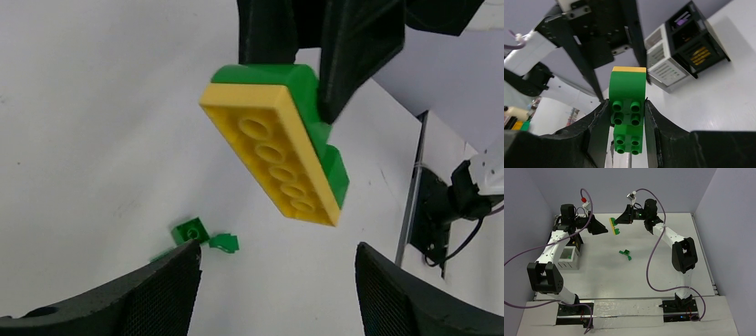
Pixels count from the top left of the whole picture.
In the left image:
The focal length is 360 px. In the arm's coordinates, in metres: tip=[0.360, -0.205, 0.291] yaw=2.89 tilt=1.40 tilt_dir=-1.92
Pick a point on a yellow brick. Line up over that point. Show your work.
Yellow brick: at (269, 152)
Going straight down, the gripper lands at: (150, 333)
Error right in the picture ≈ -0.014 m (as if seen from straight overhead; perspective puts the point's pixel right of the landing spot)
Error up in the picture ≈ 0.030 m
Picture right, in the arm's axes = (cos(yaw), sin(yaw)) = (cos(2.89), sin(2.89)) = (-0.969, 0.249)
Picture up, in the arm's axes = (-sin(yaw), cos(yaw)) = (-0.249, -0.969)
Move = error right × picture right + error up × picture up = -0.014 × (-0.969, 0.249) + 0.030 × (-0.249, -0.969) = (0.006, -0.033) m
New position = tip + move = (0.360, -0.205) + (0.006, -0.033) = (0.366, -0.238) m
Length of the move = √(0.006² + (-0.033)²) = 0.034 m
Lined up to begin with (within 0.02 m)? 0.034 ≥ 0.02, so no
